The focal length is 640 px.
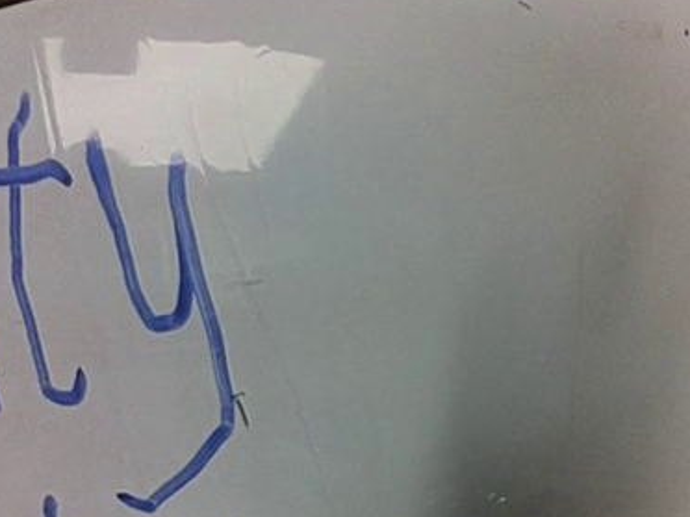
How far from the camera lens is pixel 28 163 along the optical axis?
4.52 inches

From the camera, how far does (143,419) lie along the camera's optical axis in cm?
12.6

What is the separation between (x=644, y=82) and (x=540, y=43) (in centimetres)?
2.0

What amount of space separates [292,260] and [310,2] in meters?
0.046

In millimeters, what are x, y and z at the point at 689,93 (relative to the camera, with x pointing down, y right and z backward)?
(-31, 60, -101)

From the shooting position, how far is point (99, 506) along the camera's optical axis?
0.436 feet

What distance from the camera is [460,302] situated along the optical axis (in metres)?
0.114

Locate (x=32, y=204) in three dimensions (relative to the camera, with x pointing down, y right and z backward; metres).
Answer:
(-0.012, -0.062, -0.117)

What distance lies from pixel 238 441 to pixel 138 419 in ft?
0.072

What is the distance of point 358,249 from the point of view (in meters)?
0.113

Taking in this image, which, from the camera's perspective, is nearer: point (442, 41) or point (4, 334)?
point (442, 41)

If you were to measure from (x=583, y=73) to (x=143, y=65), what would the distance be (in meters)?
0.077

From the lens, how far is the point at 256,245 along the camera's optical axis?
0.377 feet

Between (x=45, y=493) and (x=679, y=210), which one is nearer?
(x=679, y=210)

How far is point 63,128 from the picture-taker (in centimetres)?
11.3

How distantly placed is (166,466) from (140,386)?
0.019 meters

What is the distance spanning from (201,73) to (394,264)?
0.048 metres

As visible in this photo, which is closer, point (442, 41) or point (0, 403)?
point (442, 41)

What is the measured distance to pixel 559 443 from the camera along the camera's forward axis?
119mm

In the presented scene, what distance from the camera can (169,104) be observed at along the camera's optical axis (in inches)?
4.33

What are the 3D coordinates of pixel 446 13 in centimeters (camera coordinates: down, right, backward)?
(-4.2, 1.6, -10.2)
